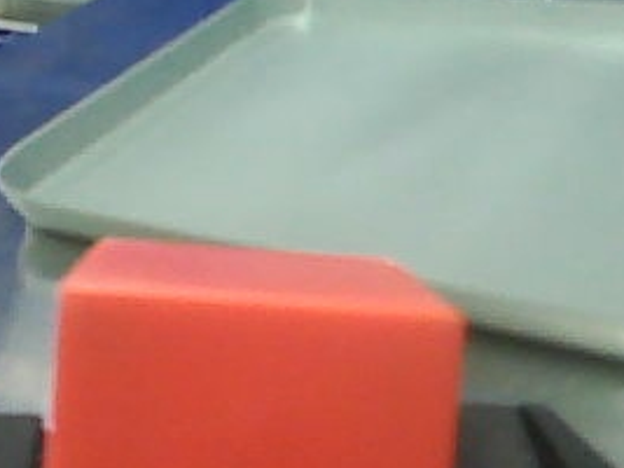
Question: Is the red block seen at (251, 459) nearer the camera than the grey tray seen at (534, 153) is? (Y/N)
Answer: Y

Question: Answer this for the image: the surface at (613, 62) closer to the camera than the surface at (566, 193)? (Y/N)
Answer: N

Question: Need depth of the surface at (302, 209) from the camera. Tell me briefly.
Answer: The range from the camera to the surface at (302, 209) is 41.4 cm.

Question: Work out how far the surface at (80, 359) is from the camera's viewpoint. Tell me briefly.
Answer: The range from the camera to the surface at (80, 359) is 9.2 cm.

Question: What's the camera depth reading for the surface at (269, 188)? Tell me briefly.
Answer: Relative to the camera, the surface at (269, 188) sits at a depth of 42.8 cm.

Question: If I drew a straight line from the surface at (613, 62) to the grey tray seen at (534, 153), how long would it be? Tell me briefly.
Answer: Going straight from the surface at (613, 62) to the grey tray seen at (534, 153) covers 8.4 cm.

